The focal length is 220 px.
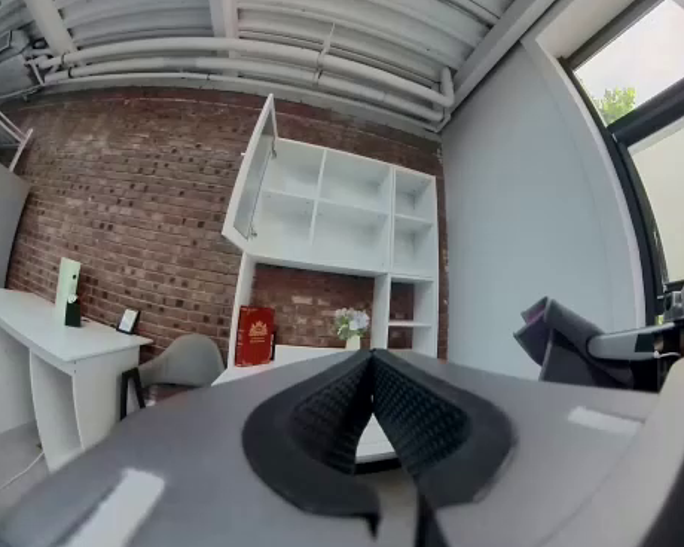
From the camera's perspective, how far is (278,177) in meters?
1.30

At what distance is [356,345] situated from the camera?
3.794 feet

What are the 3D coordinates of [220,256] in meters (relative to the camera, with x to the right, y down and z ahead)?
(-0.714, -0.087, 1.268)

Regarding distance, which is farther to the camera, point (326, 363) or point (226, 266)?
point (226, 266)

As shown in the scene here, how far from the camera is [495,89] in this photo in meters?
1.07

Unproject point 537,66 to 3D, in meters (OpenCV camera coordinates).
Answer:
(1.140, -1.223, 0.686)

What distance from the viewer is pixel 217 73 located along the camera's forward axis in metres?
1.24

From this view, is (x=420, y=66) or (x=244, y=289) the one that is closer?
(x=244, y=289)

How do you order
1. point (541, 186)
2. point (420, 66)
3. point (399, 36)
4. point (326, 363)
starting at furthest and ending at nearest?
point (420, 66)
point (399, 36)
point (541, 186)
point (326, 363)

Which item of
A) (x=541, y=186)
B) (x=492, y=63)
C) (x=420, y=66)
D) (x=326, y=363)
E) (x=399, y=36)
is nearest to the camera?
(x=326, y=363)

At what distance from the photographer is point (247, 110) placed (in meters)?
1.38

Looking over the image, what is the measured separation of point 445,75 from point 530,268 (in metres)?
1.65

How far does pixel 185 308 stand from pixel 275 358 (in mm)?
599

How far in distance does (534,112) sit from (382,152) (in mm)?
1119

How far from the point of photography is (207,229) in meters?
1.26

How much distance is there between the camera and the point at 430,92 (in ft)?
3.98

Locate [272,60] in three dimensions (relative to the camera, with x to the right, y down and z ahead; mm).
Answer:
(-554, -1485, 1172)

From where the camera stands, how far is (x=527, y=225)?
3.106ft

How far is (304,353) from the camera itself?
1.25m

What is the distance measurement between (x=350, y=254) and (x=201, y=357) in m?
1.03

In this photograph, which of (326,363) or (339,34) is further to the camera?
(339,34)

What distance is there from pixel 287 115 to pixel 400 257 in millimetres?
1368

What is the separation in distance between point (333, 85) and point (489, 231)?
147.9 cm
